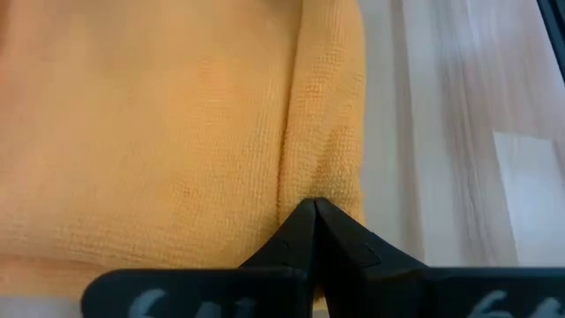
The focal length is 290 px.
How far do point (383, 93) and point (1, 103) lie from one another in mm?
156

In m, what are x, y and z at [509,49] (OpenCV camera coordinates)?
(0.120, -0.060, 0.150)

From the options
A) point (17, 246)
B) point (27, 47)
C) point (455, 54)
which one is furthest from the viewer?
point (455, 54)

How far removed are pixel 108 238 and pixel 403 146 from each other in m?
0.120

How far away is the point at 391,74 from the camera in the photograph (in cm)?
13.6

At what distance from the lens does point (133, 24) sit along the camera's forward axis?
12.8 centimetres

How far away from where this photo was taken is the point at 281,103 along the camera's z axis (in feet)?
0.405

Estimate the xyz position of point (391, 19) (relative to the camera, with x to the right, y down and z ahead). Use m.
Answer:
(0.055, -0.074, 0.147)

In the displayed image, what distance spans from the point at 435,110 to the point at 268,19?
3.50 inches

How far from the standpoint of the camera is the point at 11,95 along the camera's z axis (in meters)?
0.110

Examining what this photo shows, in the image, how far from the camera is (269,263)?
60mm

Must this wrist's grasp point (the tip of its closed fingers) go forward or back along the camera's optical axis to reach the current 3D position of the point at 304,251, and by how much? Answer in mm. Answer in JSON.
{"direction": "back", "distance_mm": 44}

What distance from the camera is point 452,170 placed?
0.123m

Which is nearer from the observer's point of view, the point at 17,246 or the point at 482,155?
the point at 17,246

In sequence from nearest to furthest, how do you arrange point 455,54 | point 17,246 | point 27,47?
point 17,246, point 27,47, point 455,54

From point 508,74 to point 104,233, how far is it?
19.6cm

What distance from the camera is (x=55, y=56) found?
0.388 ft

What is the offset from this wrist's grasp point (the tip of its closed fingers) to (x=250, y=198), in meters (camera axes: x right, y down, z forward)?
(-0.023, -0.005, 0.000)

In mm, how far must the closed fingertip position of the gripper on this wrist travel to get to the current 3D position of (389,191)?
34

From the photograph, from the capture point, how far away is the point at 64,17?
0.402 feet

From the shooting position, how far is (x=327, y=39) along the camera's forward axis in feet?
0.405

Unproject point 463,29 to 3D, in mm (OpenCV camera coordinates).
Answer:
(95, -71, 151)

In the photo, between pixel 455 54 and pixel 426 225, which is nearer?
pixel 426 225

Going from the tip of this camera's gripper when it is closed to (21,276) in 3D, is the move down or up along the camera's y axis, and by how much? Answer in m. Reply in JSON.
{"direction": "down", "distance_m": 0.020}

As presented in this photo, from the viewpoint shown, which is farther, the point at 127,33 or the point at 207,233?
the point at 127,33

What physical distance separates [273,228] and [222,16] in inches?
3.97

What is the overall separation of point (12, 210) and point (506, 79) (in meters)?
0.218
